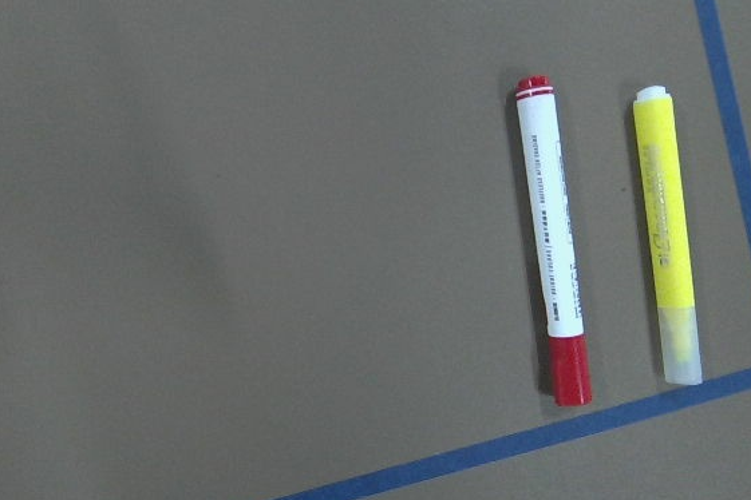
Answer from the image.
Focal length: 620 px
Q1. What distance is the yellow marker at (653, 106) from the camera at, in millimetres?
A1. 270 mm

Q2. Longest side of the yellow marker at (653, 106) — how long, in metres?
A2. 0.132 m

